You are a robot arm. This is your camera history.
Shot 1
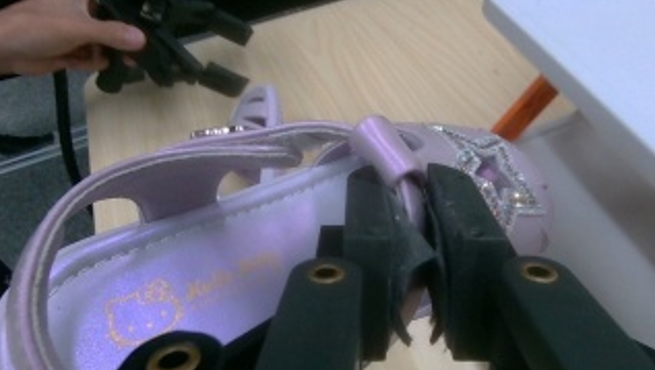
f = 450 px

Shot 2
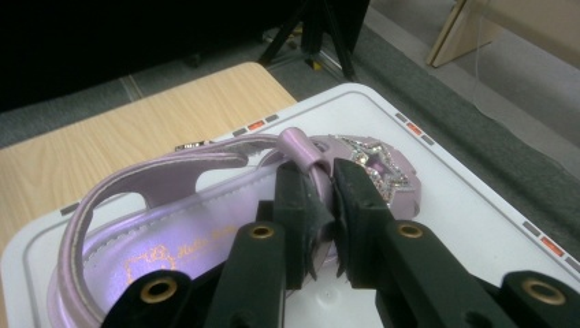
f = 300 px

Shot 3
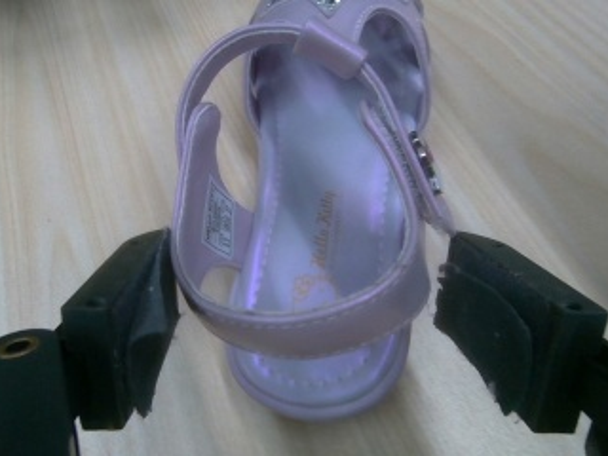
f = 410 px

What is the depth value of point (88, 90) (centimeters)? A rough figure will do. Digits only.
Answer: 18
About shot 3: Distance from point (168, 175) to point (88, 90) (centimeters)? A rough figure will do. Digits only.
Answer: 7
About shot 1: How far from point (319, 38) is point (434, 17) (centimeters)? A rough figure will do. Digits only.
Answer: 13
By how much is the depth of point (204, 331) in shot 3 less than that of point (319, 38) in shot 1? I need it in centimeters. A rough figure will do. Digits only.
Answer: 36
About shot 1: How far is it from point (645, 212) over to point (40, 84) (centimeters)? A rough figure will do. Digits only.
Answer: 168
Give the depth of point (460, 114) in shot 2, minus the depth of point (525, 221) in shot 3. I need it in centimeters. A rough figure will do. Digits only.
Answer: 127
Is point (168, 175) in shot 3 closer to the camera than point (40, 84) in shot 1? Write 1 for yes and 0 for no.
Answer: 1
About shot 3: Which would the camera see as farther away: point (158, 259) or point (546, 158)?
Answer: point (546, 158)
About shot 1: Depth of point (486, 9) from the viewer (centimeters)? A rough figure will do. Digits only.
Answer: 23
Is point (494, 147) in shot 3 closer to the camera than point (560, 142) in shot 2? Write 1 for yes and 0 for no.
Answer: 1
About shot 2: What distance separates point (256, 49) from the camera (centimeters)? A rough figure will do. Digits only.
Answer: 154
